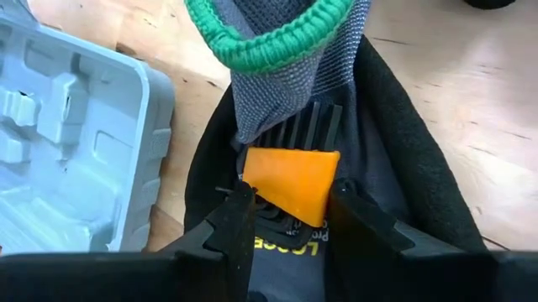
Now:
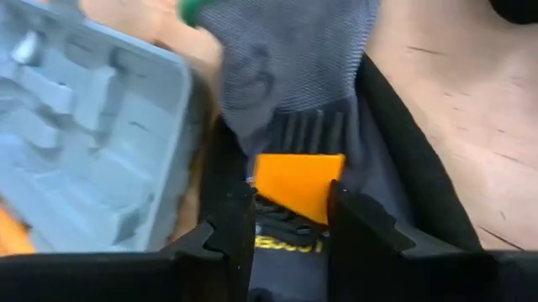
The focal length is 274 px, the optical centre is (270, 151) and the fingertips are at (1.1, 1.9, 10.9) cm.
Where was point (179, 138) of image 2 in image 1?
[142, 146]
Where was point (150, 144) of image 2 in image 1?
[118, 154]
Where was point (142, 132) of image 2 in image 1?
[110, 141]
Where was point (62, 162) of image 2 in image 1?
[30, 176]
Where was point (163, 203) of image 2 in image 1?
[130, 216]
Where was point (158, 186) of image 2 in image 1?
[126, 198]
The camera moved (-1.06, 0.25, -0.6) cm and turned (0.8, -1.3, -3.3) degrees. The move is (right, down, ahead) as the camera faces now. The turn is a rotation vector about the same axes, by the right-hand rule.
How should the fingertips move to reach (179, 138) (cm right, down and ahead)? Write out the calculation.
Match in image 1: (142, 146)
Lens distortion: small
Without the rotation = (142, 146) rotated by (-0.8, 1.3, 3.3) degrees = (150, 143)
Parallax in x = 150 − 179 = -29 px
Pixels from centre = 150 − 270 = -120 px
Depth = (focal length × move right − pixels from centre × move ahead) / parallax = (274 × (-1.06) − (-120) × (-0.6)) / (-29) = (-290.44 − 72) / (-29) = -362.44 / (-29) = 12.5 cm
Right of the camera = (x − centre x) × depth / focal length = (179 − 270) × 12.5 / 274 = -4.2 cm
Down from the camera = (y − centre y) × depth / focal length = (138 − 151) × 12.5 / 274 = -0.6 cm
From the fingertips = (right, down, depth) − fingertips = (-4.2, -0.6, 12.5) − (1.1, 1.9, 10.9) = (-5.3, -2.5, 1.6) cm
Between the fingers? no
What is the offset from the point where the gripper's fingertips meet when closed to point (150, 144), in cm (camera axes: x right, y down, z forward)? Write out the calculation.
Match in image 1: (118, 154)
Lens distortion: small
Without the rotation = (118, 154) rotated by (-0.8, 1.3, 3.3) degrees = (126, 149)
Parallax in x = 126 − 150 = -24 px
Pixels from centre = 126 − 270 = -144 px
Depth = (focal length × move right − pixels from centre × move ahead) / parallax = (274 × (-1.06) − (-144) × (-0.6)) / (-24) = (-290.44 − 86.4) / (-24) = -376.84 / (-24) = 15.7 cm
Right of the camera = (x − centre x) × depth / focal length = (150 − 270) × 15.7 / 274 = -6.9 cm
Down from the camera = (y − centre y) × depth / focal length = (144 − 151) × 15.7 / 274 = -0.4 cm
From the fingertips = (right, down, depth) − fingertips = (-6.9, -0.4, 15.7) − (1.1, 1.9, 10.9) = (-8.0, -2.3, 4.8) cm
Between the fingers? no
